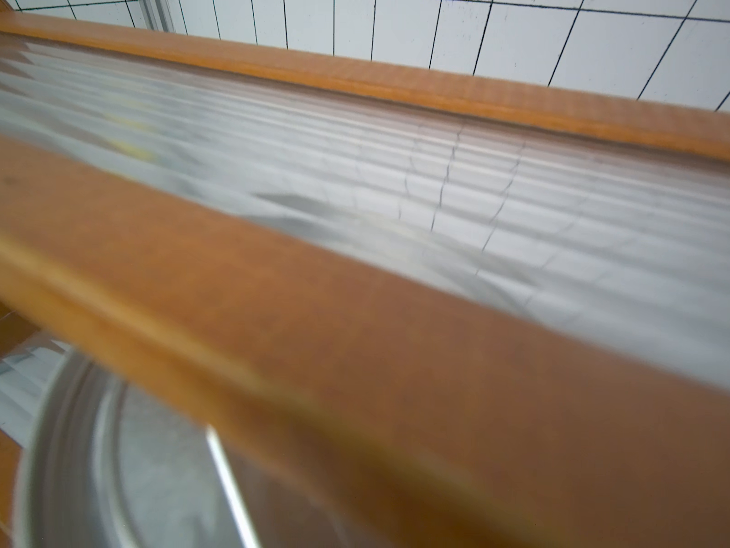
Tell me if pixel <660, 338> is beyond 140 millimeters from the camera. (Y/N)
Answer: N.
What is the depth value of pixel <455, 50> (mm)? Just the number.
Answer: 345
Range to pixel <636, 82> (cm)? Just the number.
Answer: 29.6
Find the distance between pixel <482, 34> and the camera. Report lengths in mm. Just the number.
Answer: 327
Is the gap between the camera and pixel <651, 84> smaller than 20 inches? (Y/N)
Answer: Y.
